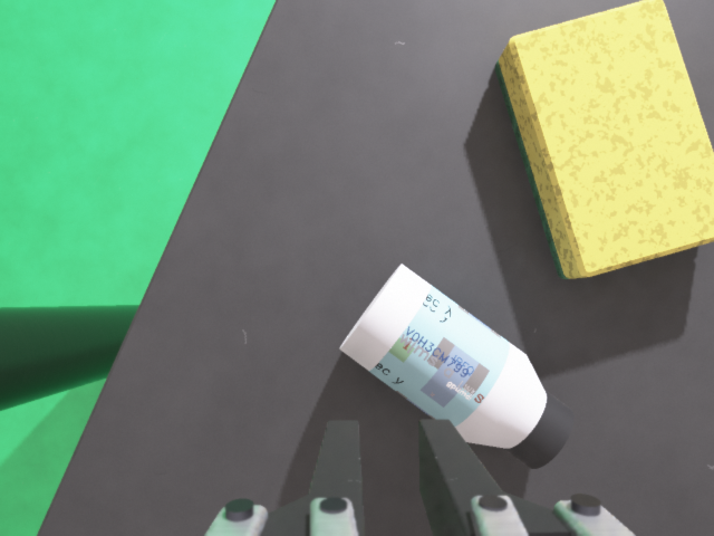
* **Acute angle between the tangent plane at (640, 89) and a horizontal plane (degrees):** 0
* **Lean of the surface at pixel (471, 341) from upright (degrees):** 57
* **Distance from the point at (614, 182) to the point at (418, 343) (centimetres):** 10.9
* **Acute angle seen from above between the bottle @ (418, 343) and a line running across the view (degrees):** 36
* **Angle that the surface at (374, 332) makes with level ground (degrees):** 20
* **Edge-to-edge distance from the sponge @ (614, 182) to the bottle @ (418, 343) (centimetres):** 4.1
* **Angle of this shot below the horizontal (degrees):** 86
